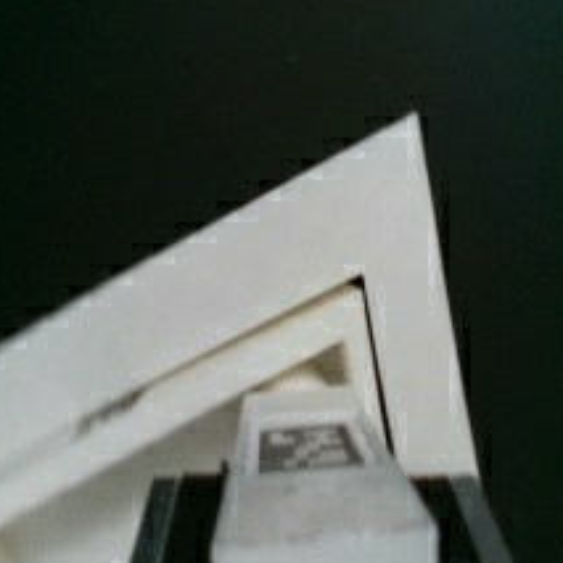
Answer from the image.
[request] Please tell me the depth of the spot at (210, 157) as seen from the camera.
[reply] About 15.5 cm from the camera.
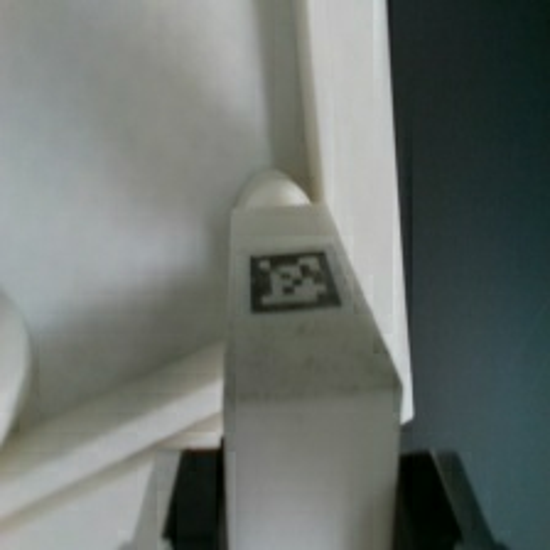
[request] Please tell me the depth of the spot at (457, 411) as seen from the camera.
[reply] About 19.1 cm from the camera.
